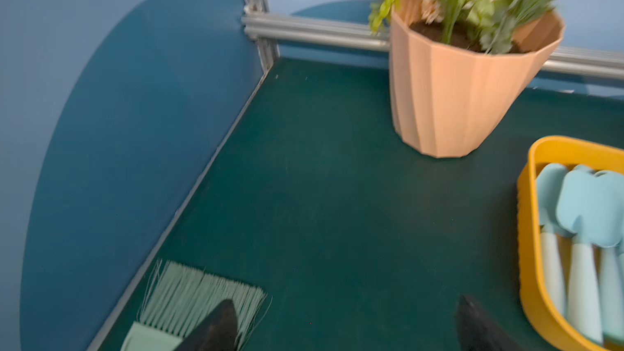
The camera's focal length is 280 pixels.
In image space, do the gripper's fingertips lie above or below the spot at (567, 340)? Above
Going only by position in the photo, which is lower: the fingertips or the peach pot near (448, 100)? The fingertips
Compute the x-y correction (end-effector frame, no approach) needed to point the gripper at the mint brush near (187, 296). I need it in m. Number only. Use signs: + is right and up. (-0.171, -0.186)
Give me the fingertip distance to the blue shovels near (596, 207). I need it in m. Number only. 0.367
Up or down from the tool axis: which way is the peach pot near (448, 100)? down
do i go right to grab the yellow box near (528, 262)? Yes
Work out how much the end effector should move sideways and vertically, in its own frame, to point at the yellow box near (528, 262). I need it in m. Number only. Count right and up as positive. (+0.184, -0.145)
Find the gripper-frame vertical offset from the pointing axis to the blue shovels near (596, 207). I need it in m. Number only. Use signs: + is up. -0.124
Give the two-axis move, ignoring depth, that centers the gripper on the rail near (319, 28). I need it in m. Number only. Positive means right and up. (-0.048, +0.029)
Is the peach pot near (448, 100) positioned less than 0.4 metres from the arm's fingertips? Yes
